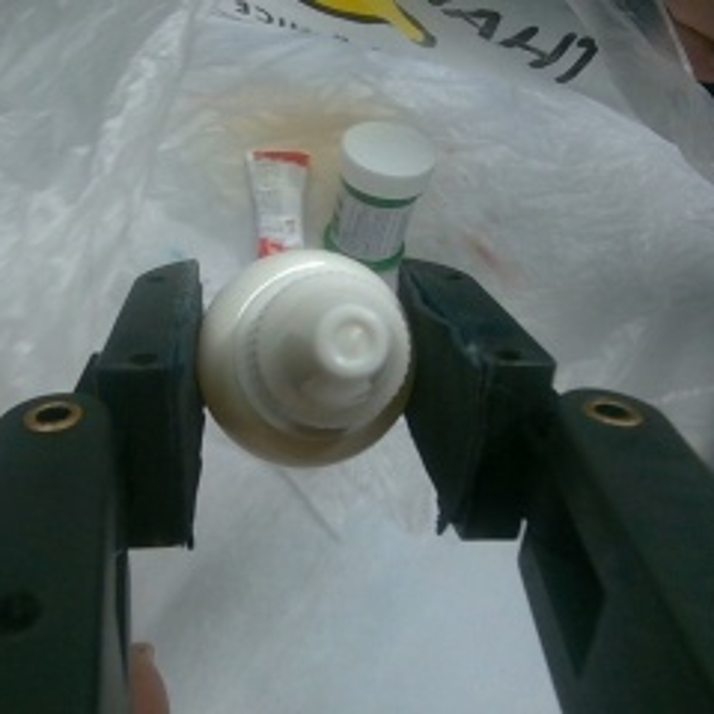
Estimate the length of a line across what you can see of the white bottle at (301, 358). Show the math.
Physical size ≈ 3.1 cm
Endpoints: (200, 358), (412, 358)
Size in the image = 412 - 200 = 212 px
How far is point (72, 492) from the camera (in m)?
0.06
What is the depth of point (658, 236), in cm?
33.9
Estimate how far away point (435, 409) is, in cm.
9.0
